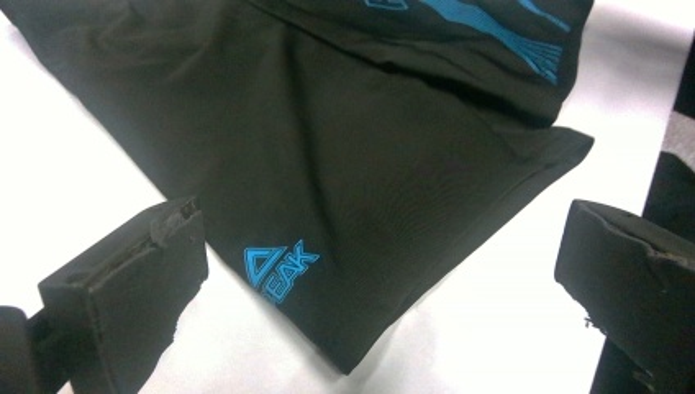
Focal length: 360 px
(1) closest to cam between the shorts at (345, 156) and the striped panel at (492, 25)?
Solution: the shorts
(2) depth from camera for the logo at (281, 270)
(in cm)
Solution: 16 cm
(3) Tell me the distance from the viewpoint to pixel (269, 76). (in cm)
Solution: 23 cm
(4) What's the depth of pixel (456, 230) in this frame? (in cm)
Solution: 18 cm
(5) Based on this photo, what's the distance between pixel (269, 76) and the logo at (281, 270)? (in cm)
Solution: 14 cm
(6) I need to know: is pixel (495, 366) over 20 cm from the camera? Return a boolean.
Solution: false
